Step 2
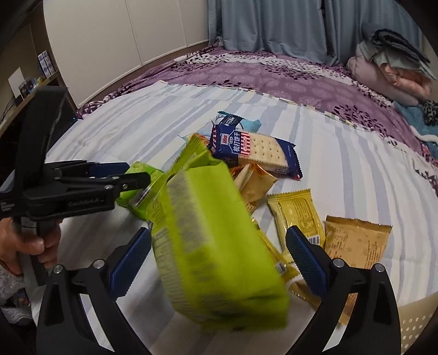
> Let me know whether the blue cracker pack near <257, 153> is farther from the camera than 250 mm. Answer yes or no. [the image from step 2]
no
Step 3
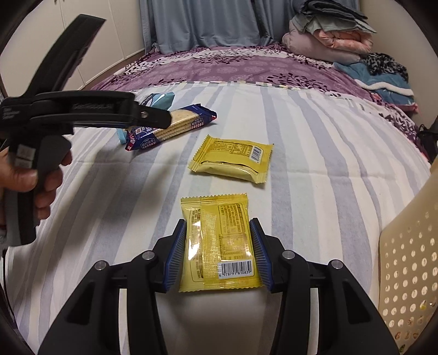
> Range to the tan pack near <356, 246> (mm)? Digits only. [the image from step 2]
101
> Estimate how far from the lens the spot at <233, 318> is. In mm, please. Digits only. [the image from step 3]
84
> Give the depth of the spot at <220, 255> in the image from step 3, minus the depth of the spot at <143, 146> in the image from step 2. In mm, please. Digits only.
-173
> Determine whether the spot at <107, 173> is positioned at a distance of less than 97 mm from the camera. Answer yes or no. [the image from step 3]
no
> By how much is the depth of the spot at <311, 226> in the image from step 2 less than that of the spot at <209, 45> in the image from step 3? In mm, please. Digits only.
879
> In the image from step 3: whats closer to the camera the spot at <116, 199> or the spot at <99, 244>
spot at <99, 244>
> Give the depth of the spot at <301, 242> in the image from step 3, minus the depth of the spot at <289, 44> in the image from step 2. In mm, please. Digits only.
-759
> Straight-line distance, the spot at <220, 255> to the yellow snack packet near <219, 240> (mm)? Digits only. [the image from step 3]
10
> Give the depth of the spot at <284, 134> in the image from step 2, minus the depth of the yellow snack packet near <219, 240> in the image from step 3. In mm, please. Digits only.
158
